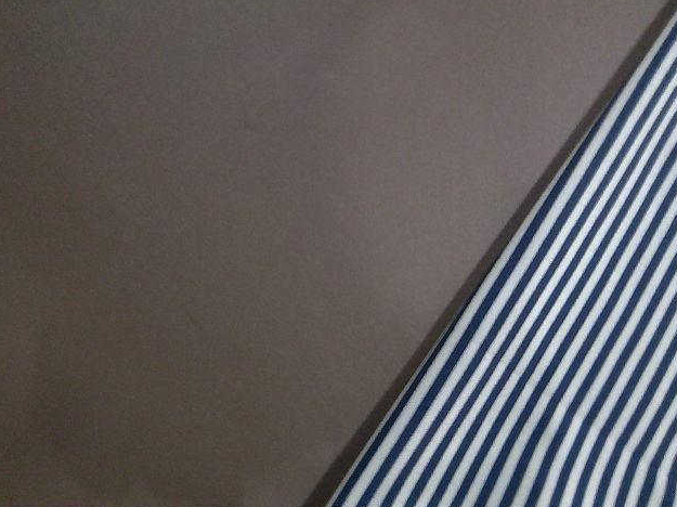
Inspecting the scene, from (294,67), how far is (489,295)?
101mm

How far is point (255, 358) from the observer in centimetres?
16.0

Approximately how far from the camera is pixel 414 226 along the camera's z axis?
6.60 inches

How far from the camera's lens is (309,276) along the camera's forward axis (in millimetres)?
164

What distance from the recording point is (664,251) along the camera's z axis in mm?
168

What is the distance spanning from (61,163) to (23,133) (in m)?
0.016

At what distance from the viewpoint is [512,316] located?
164mm

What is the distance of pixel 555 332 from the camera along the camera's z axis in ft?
0.539

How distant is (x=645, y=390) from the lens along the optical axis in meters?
0.163

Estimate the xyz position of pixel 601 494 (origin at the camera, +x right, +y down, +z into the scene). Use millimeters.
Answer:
(83, 76, 158)

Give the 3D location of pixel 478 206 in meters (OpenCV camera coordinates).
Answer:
(0.047, -0.016, 0.169)

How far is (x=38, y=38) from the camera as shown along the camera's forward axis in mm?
170

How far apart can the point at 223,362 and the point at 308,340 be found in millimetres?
27

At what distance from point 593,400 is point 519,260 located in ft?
0.166

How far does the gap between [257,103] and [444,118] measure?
0.209 ft

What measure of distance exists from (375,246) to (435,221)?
0.073ft

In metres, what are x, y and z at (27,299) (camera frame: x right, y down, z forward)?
(-0.098, 0.015, 0.159)

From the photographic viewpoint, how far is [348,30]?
0.175 meters
